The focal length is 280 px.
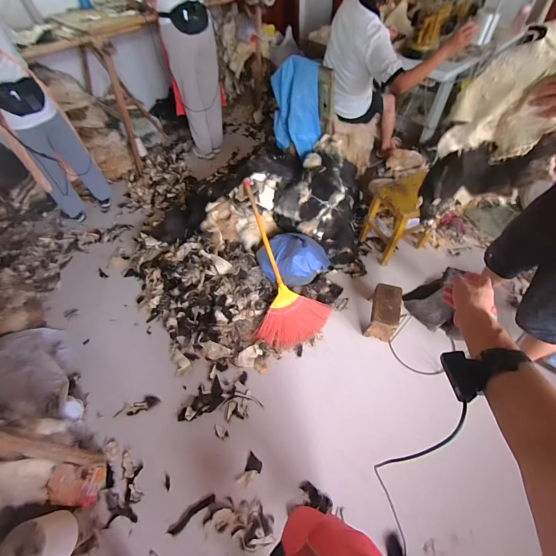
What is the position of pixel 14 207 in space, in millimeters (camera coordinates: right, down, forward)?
(-1704, -458, 1795)

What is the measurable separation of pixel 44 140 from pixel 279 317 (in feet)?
5.208

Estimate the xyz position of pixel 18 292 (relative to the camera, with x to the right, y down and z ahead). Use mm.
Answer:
(-1450, 79, 1548)

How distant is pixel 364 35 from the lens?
1.246 meters

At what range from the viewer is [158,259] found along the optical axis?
5.469 ft

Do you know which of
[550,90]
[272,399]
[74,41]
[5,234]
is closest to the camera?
[550,90]

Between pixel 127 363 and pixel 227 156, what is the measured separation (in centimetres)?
167.2

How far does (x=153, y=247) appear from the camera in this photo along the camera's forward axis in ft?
5.630

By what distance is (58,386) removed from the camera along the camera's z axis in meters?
1.242

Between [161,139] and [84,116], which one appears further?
[161,139]

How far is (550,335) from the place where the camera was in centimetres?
100.1

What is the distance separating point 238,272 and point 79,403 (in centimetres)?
92.9

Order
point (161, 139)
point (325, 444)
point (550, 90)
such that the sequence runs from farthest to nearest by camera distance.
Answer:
point (161, 139), point (325, 444), point (550, 90)

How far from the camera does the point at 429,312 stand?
3.387 ft

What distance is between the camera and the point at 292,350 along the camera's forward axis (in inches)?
55.24

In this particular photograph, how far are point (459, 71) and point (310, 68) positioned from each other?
907 mm

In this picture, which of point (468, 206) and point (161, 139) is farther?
point (161, 139)

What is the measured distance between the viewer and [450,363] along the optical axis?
1.401 ft

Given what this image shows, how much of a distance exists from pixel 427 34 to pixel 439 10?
14.9 cm

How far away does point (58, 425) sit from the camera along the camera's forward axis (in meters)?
1.049

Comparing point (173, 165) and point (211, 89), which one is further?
point (173, 165)

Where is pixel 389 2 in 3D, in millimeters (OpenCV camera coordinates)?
(680, -1689, 1698)

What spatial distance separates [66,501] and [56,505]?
0.040 meters
